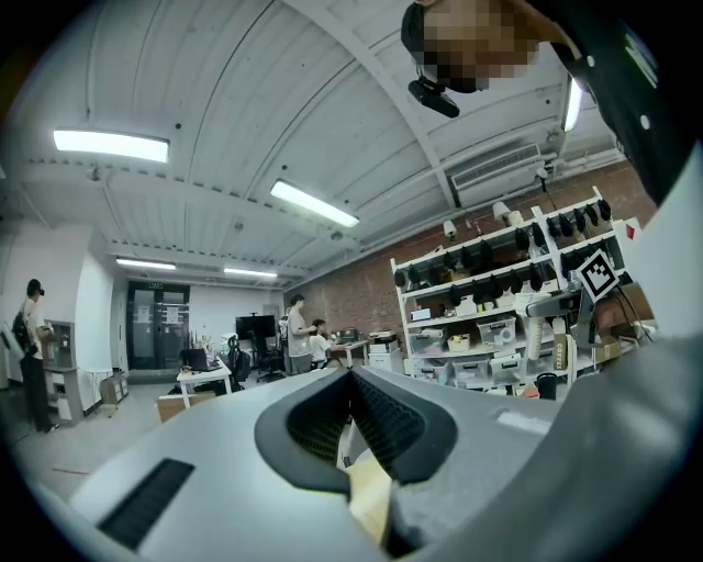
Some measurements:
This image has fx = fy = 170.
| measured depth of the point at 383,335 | 273 centimetres |
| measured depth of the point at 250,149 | 128 centimetres |
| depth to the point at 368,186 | 214 centimetres |
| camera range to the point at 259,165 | 150 centimetres |
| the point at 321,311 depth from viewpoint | 449 centimetres |
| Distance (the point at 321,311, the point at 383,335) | 224 centimetres |
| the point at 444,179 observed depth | 181 centimetres |
